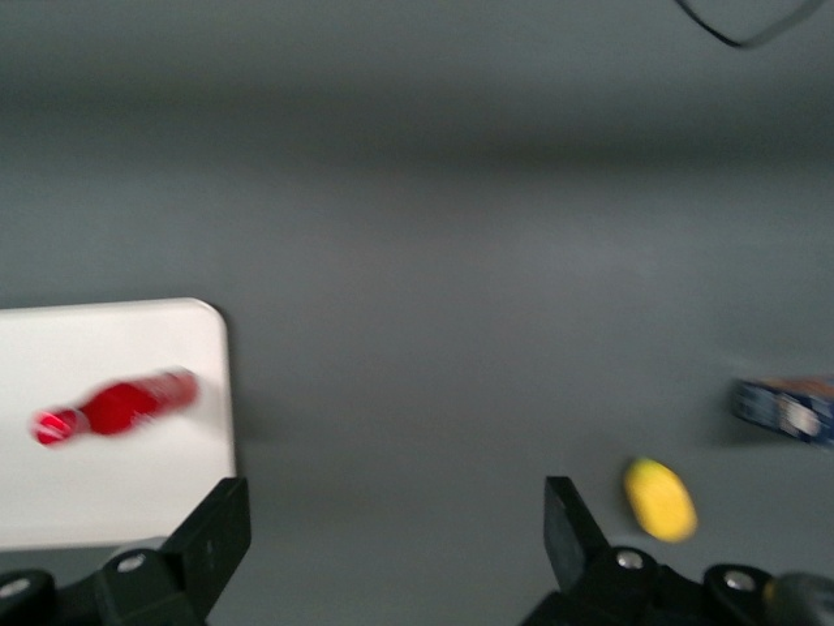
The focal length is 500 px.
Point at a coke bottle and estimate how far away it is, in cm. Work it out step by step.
Position in the image: (120, 404)
Edges: (106, 386), (124, 430)
Apparent size = √((124 - 106)² + (430 - 386)²) = 48 px
True size ≈ 4.3 cm
Distance = focal length × true size / apparent size = 500 × 4.3 / 48 = 44.8 cm
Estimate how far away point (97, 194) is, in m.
0.56
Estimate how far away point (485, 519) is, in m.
0.55
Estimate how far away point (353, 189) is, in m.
0.56
